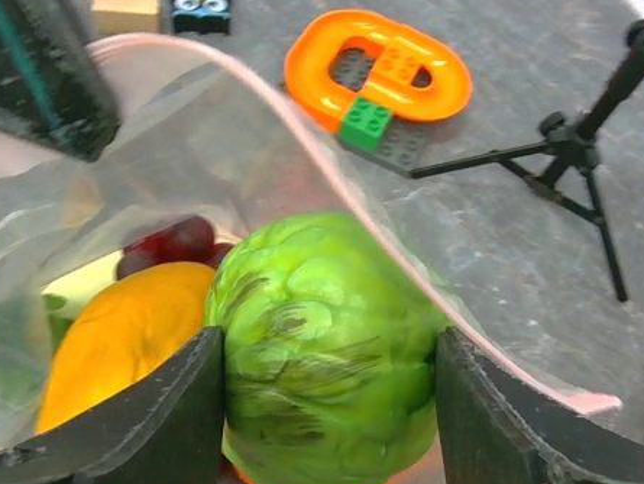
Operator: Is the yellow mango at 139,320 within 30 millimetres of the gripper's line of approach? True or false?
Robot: false
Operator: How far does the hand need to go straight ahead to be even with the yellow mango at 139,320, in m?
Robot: around 0.028 metres
